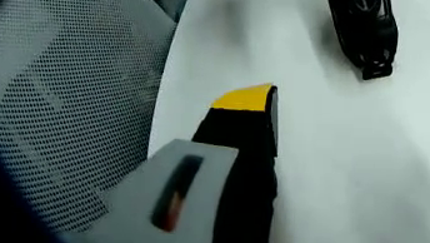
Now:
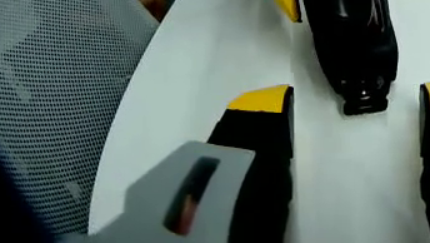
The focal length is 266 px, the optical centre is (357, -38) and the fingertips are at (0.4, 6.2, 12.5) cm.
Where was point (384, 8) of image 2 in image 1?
[388, 3]
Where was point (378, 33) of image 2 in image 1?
[383, 19]
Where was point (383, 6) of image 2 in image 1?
[388, 2]
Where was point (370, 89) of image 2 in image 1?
[380, 59]
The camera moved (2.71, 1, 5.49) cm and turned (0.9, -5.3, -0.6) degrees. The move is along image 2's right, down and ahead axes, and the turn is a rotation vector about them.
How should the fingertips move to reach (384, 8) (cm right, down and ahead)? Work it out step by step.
Match in image 1: (388, 3)
Lens distortion: small
Without the rotation = (388, 3) rotated by (-0.9, 5.3, 0.6) degrees = (413, 8)
Shift in x = 413 - 384 = 29 px
Pixels from centre = 413 - 357 = 56 px
Depth = (focal length * move right - pixels from centre * move ahead) / shift = (266 * 2.71 - 56 * 5.49) / 29 = (720.86 - 307.44) / 29 = 413.42 / 29 = 14.3 cm
Right of the camera = (x - centre x) * depth / focal length = (384 - 357) * 14.3 / 266 = 1.5 cm
Down from the camera = (y - centre y) * depth / focal length = (8 - (-38)) * 14.3 / 266 = 2.5 cm
From the fingertips = (right, down, depth) - fingertips = (1.5, 2.5, 14.3) - (0.4, 6.2, 12.5) = (1.1, -3.7, 1.8) cm
Would the fingertips close on that exact spot? no
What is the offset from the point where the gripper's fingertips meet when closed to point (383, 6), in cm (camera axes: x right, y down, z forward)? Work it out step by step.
Match in image 1: (388, 2)
Lens distortion: small
Without the rotation = (388, 2) rotated by (-0.9, 5.3, 0.6) degrees = (413, 7)
Shift in x = 413 - 383 = 30 px
Pixels from centre = 413 - 357 = 56 px
Depth = (focal length * move right - pixels from centre * move ahead) / shift = (266 * 2.71 - 56 * 5.49) / 30 = (720.86 - 307.44) / 30 = 413.42 / 30 = 13.8 cm
Right of the camera = (x - centre x) * depth / focal length = (383 - 357) * 13.8 / 266 = 1.3 cm
Down from the camera = (y - centre y) * depth / focal length = (6 - (-38)) * 13.8 / 266 = 2.3 cm
From the fingertips = (right, down, depth) - fingertips = (1.3, 2.3, 13.8) - (0.4, 6.2, 12.5) = (0.9, -3.9, 1.3) cm
Would the fingertips close on that exact spot? no
